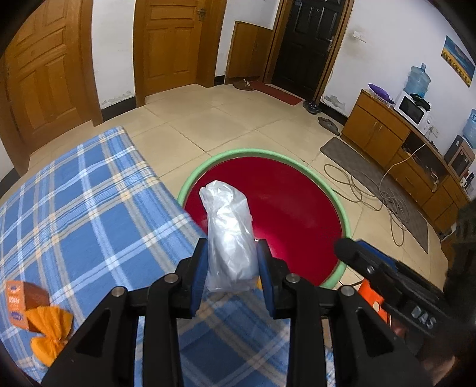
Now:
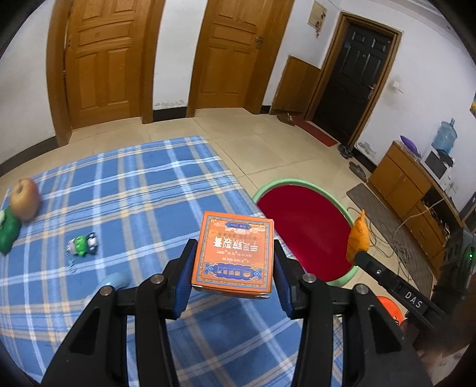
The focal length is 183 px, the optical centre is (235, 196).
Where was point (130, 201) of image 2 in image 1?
[41, 237]
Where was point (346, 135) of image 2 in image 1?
[310, 91]
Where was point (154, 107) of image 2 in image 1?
[101, 106]
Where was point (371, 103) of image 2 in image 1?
[331, 55]
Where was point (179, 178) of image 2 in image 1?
[85, 191]
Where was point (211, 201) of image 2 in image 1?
[116, 213]
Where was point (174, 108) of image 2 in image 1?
[122, 101]
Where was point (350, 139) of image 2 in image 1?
[314, 94]
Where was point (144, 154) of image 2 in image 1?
[56, 170]
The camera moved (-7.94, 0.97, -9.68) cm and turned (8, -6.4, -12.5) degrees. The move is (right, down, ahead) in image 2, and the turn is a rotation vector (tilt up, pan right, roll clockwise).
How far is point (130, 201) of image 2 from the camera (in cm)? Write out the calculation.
Match in image 1: (41, 237)
Lens distortion: too large to triangulate
Depth by eye ≈ 24.4 cm
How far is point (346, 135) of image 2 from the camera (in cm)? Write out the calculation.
Match in image 1: (310, 91)
Lens distortion: too large to triangulate
Depth by eye ≈ 217.4 cm
